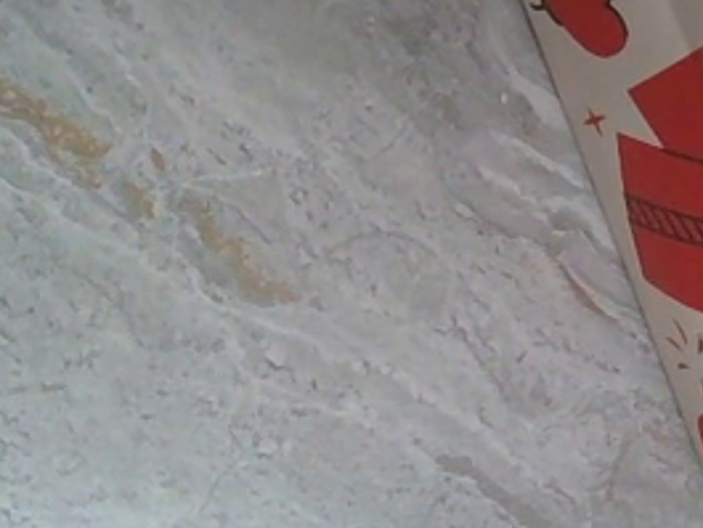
pixel (431, 388) further than 16 centimeters from cam Yes
Give me the direct distance from pixel (457, 65) to pixel (569, 282). Approx. 6.7 centimeters
Which is farther from the spot the photo was taken from, pixel (614, 420) or pixel (359, 70)? Pixel (614, 420)
camera to pixel (672, 59) distance pls Approx. 21.8 centimeters
Tell me which of pixel (569, 282) and pixel (298, 22) sits nearer to the lens. Pixel (298, 22)
how far away is pixel (359, 70) from pixel (672, 59) Approx. 7.2 centimeters
For this image, determine the depth of pixel (457, 65). Approx. 25.5 centimeters
